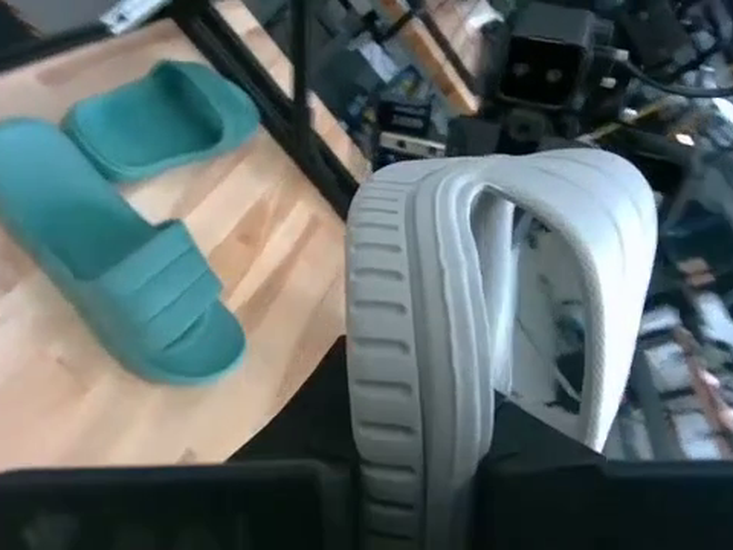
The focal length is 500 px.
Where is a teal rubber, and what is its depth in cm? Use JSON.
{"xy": [124, 265], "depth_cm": 36.2}
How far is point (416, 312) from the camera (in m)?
0.070
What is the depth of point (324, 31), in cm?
250.1
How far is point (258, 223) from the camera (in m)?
0.584
